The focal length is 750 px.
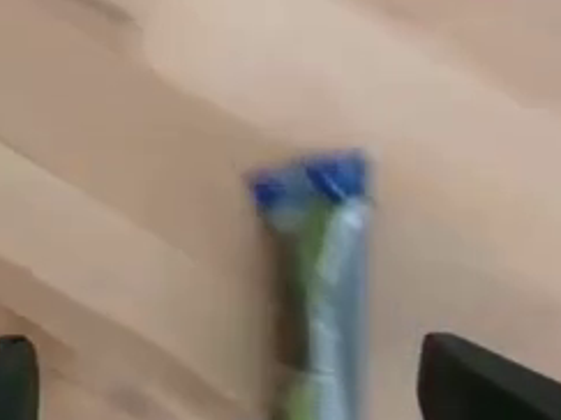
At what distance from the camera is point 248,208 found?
9.08 inches

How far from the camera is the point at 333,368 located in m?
0.198

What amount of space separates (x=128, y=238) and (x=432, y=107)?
0.099 metres

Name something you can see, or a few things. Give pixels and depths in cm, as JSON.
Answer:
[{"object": "blue-wrapped granola bar", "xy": [303, 402], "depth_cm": 19.5}]

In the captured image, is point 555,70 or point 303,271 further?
point 555,70

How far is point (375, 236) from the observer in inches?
8.94

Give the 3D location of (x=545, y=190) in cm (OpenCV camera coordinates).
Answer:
(7.4, -0.5, 22.5)

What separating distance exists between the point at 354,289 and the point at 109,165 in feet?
0.287

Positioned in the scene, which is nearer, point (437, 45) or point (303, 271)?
point (303, 271)

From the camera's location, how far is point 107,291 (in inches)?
9.09

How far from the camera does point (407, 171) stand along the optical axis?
0.750 ft

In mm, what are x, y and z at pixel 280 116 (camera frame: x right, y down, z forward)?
(-1, -28, 233)

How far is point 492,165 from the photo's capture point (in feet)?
0.744

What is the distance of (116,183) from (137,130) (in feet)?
0.059

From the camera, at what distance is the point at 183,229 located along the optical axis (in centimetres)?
23.2

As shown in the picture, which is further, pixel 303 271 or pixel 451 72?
pixel 451 72

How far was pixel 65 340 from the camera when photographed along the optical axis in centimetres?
23.0

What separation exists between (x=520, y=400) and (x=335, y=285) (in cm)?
11.4
